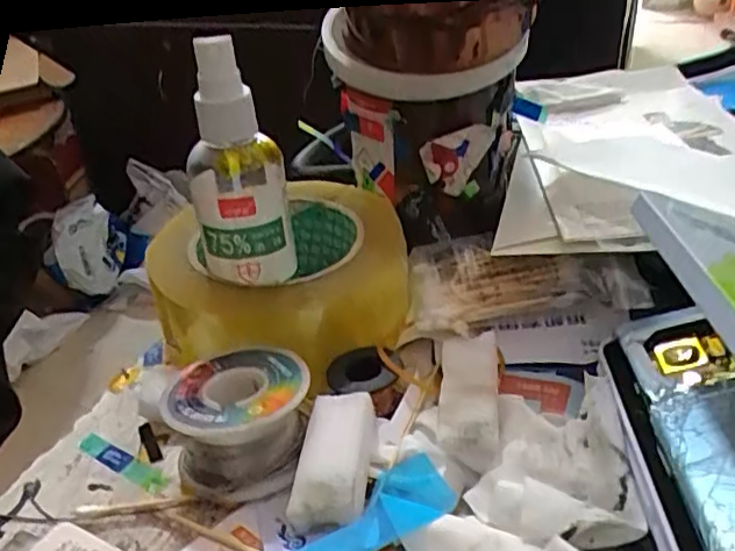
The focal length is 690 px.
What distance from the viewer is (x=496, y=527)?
21.2cm

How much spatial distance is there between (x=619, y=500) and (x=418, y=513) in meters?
0.063

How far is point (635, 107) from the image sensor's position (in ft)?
1.724

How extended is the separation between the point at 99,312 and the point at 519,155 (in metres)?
1.484

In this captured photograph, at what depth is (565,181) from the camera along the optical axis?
0.358m

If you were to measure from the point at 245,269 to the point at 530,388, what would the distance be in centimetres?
12.6

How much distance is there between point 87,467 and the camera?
0.268 m

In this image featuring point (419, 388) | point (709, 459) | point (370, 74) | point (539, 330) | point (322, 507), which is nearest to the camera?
point (709, 459)

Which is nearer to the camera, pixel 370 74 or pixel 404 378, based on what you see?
pixel 404 378

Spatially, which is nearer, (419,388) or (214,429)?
(214,429)

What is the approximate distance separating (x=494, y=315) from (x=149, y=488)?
0.517 ft

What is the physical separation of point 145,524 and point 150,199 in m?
1.487

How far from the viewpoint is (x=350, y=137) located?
0.345 meters

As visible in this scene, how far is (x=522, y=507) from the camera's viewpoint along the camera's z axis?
20.8 centimetres

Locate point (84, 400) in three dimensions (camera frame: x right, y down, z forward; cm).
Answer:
(-67.6, 29.8, 164.1)

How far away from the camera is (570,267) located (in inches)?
12.07

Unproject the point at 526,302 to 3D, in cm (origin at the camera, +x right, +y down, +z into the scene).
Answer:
(7.0, 1.2, 30.1)

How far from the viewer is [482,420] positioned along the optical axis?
0.780ft

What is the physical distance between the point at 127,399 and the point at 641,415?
8.20 inches

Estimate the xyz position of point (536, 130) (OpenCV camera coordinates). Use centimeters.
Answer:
(9.9, -8.4, 40.1)

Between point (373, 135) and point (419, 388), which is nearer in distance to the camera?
point (419, 388)

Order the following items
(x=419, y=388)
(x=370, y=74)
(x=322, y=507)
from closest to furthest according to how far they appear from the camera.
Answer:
1. (x=322, y=507)
2. (x=419, y=388)
3. (x=370, y=74)

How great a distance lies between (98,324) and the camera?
5.415ft
